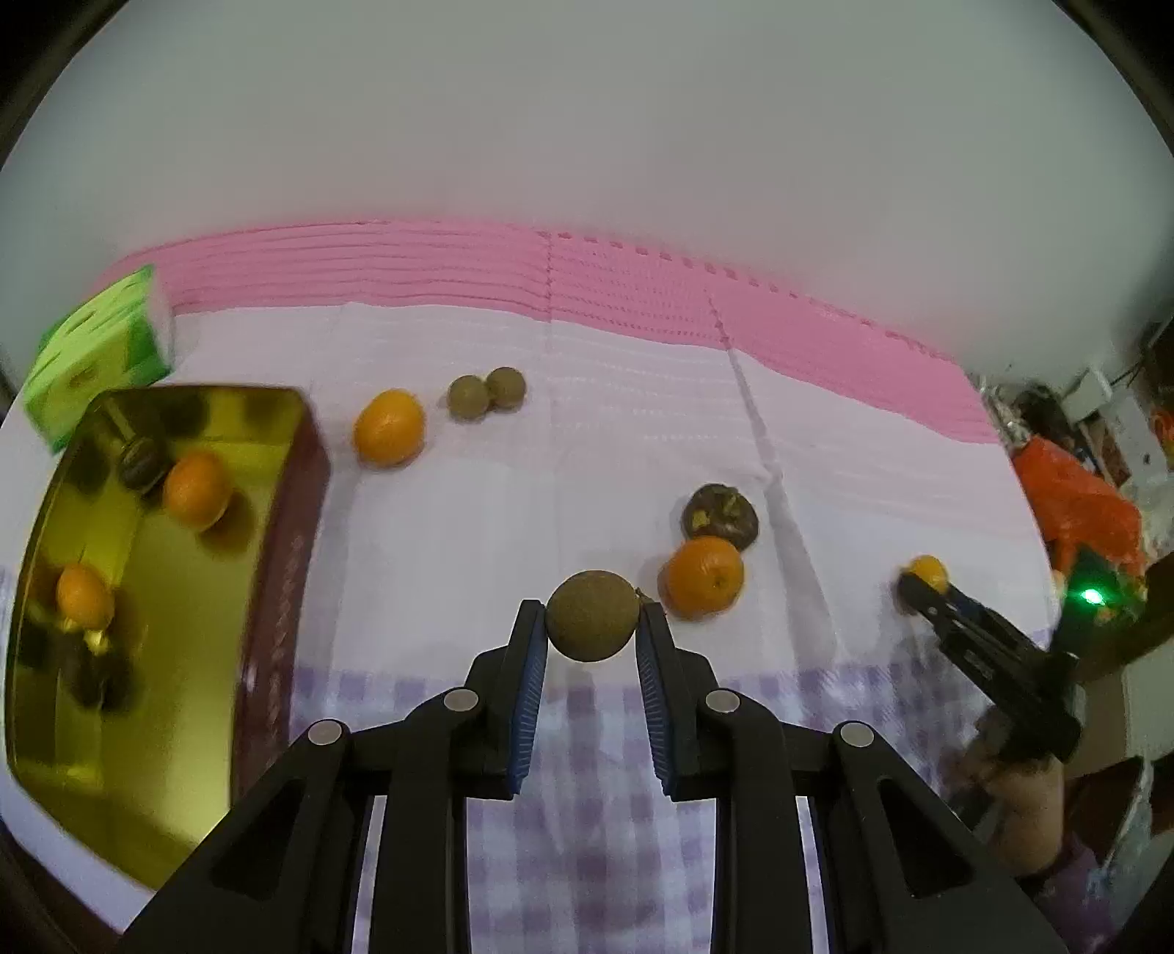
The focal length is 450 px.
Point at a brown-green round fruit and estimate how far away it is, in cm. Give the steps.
Pixel: (591, 617)
Endpoints: (583, 661), (600, 570)
Span in the image = √((600 - 583)² + (661 - 570)²) = 93 px
Actual span ≈ 2.5 cm
Distance from the camera = focal length · actual span / span in the image = 450 · 2.5 / 93 = 12.1 cm
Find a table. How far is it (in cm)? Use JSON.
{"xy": [844, 456], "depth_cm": 32.3}
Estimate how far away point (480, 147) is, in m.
0.303
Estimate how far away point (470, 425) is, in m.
0.249
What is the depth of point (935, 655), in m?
0.248
